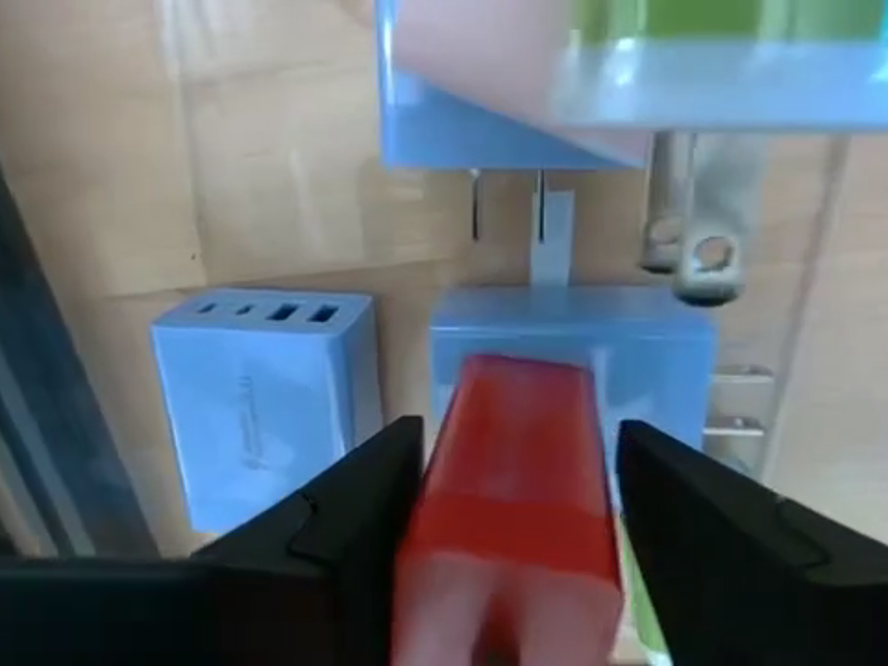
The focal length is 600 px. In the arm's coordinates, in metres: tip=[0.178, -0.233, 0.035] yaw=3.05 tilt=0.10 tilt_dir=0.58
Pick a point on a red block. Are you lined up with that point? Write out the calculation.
Red block: at (507, 579)
Going straight down, the gripper lands at: (517, 443)
Error right in the image: about -0.001 m
Error up in the image: about 0.005 m, after correcting for the viewing angle (in raw pixels, the point is below the landing spot)
Image right, in the arm's axes = (cos(yaw), sin(yaw)) = (cos(3.05), sin(3.05)) = (-0.996, 0.091)
Image up, in the arm's axes = (-sin(yaw), cos(yaw)) = (-0.091, -0.996)
Move = error right * image right + error up * image up = -0.001 * (-0.996, 0.091) + 0.005 * (-0.091, -0.996) = (0.001, -0.005) m
Goal = tip + move = (0.178, -0.233) + (0.001, -0.005) = (0.179, -0.238) m
Distance to move = sqrt(0.001^2 + (-0.005)^2) = 0.005 m
Lined up (within 0.02 m)? 0.005 < 0.02, so yes
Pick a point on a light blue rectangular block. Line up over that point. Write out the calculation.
Light blue rectangular block: at (265, 352)
Going straight down, the gripper lands at: (517, 443)
Error right in the image: about -0.054 m
Error up in the image: about 0.007 m
Image right, in the arm's axes = (cos(yaw), sin(yaw)) = (cos(3.05), sin(3.05)) = (-0.996, 0.091)
Image up, in the arm's axes = (-sin(yaw), cos(yaw)) = (-0.091, -0.996)
Move = error right * image right + error up * image up = -0.054 * (-0.996, 0.091) + 0.007 * (-0.091, -0.996) = (0.053, -0.012) m
Goal = tip + move = (0.178, -0.233) + (0.053, -0.012) = (0.231, -0.245) m
Distance to move = sqrt(0.053^2 + (-0.012)^2) = 0.054 m
Lined up before moving (within 0.02 m)? 0.054 >= 0.02, so no
